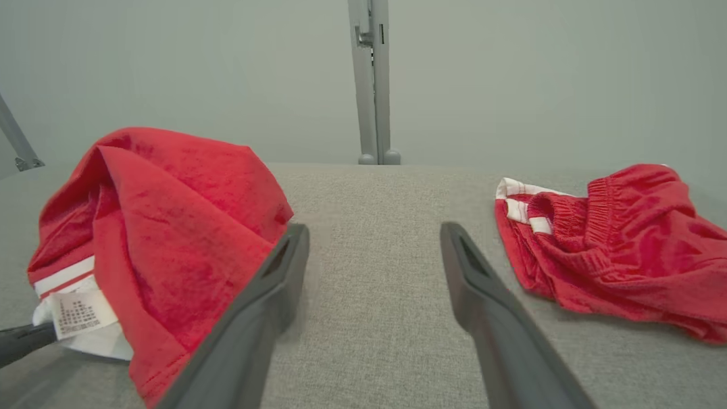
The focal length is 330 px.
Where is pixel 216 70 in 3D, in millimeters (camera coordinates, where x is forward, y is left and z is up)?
(693, 311, 283)

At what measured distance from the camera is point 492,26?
23.35 inches

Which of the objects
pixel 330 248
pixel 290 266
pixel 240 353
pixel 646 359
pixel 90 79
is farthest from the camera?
pixel 90 79

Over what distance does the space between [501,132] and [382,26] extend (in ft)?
1.066

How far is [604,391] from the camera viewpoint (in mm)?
175

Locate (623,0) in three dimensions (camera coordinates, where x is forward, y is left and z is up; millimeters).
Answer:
(542, -441, 346)

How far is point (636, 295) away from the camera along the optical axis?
19.3 centimetres

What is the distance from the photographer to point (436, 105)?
26.93 inches

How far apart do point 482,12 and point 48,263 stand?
67.9cm

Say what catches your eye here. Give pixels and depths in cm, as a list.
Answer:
- garment [173, 221]: 19.9 cm
- red shorts [633, 255]: 21.8 cm

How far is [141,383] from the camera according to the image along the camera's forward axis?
17.8 centimetres

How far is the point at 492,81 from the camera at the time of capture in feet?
2.113

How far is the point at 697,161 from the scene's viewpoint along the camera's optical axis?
0.669 m

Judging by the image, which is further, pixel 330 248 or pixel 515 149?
pixel 515 149

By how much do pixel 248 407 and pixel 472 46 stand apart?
0.683 metres

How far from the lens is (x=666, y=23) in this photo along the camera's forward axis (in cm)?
55.0

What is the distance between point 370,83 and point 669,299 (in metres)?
0.592

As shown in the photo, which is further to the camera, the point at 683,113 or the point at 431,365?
the point at 683,113
